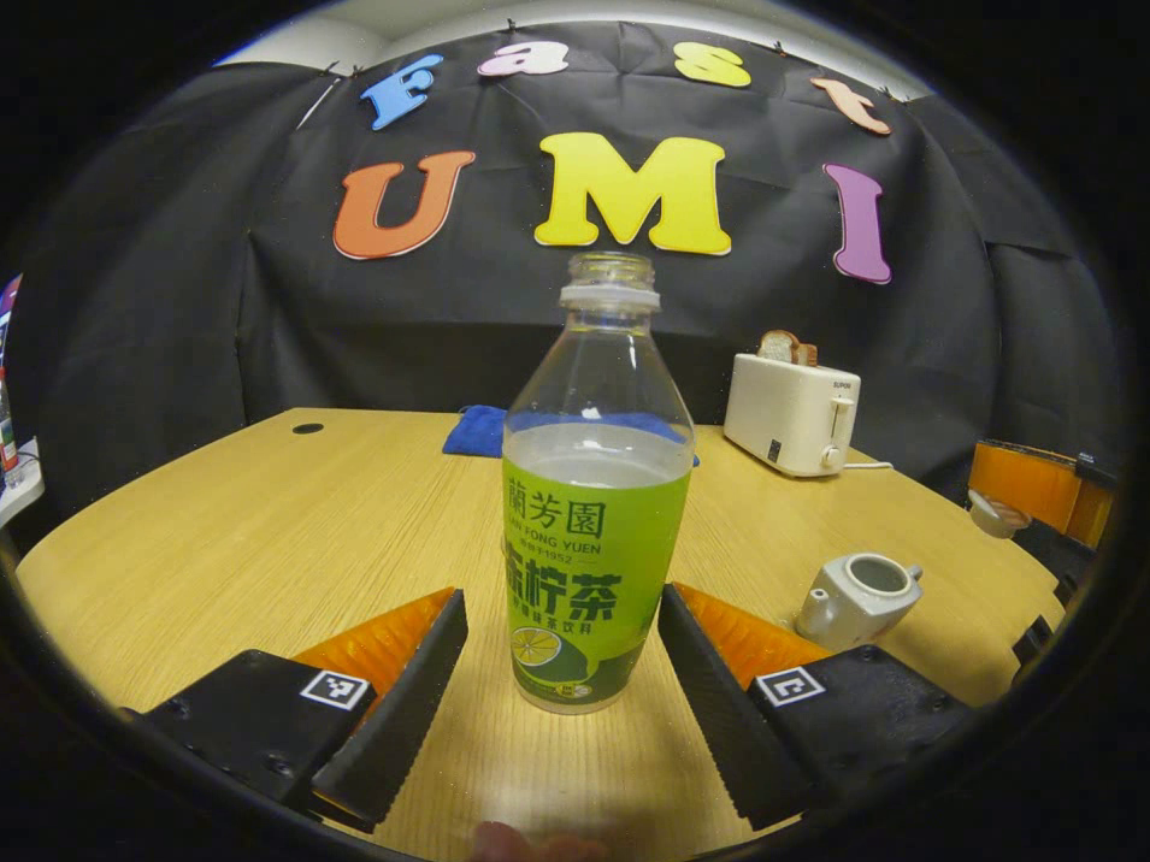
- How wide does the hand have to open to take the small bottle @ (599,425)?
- Looks like 5.2 centimetres.
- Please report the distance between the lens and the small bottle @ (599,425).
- The depth is 9.9 centimetres.
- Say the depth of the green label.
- I'd estimate 10.1 centimetres.
